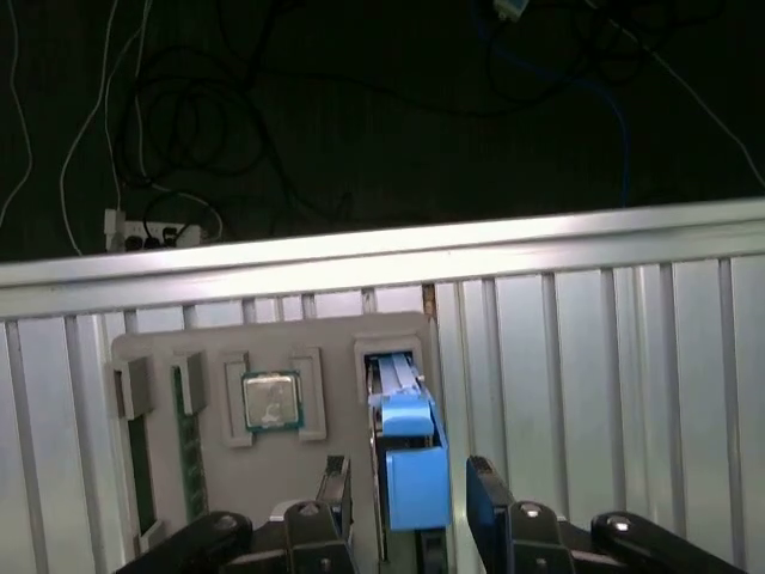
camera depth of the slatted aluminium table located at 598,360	317 millimetres
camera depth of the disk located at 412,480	156 millimetres
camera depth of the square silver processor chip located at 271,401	294 millimetres
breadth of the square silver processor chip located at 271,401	35 millimetres
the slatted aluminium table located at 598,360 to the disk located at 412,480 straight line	210 millimetres
